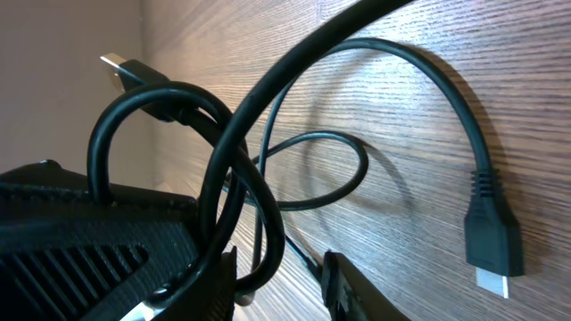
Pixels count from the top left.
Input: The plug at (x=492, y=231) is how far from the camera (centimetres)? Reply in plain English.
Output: The range from the camera to the plug at (x=492, y=231) is 11.7 centimetres.
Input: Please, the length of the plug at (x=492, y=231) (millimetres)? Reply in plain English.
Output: Measured along its longest side, the plug at (x=492, y=231) is about 56 millimetres.
